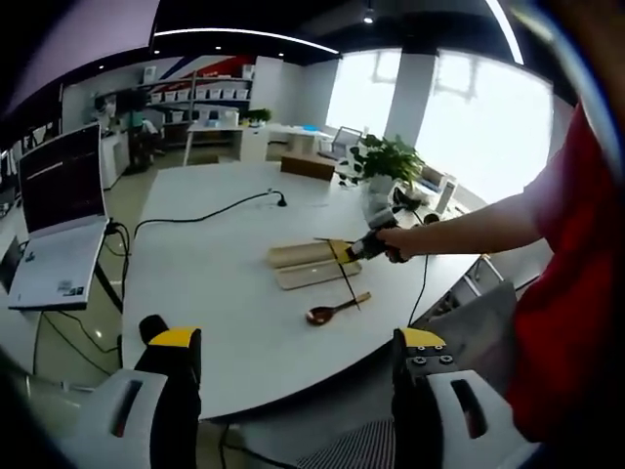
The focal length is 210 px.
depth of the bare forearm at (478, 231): 0.260 meters
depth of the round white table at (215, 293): 0.404 meters
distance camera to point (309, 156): 1.164 meters
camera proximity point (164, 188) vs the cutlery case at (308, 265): The cutlery case at (308, 265)
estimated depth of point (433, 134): 2.153 meters
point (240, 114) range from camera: 3.192 meters
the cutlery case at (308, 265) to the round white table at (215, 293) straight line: 0.242 meters
